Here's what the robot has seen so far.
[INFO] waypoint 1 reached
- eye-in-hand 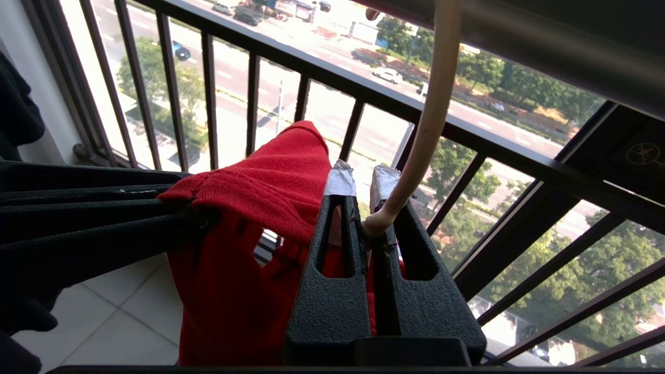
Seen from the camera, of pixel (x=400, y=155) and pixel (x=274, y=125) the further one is pixel (x=274, y=125).
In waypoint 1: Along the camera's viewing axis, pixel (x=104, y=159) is 153.0 centimeters out.
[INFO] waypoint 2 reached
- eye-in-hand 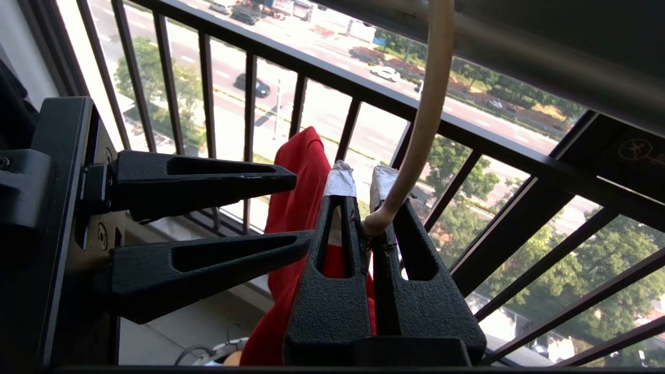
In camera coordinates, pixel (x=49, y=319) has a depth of 8.8 centimeters.
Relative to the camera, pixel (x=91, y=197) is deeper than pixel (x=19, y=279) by 2.8 centimeters.
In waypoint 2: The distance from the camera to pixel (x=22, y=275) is 9.1 centimeters.
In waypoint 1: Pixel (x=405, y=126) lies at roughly 82.9 centimeters from the camera.
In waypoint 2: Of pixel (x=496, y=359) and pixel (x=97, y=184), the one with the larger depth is pixel (x=496, y=359).
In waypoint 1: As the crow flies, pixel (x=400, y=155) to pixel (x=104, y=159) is 141.4 centimeters.
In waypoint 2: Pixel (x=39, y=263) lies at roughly 9.4 centimeters from the camera.
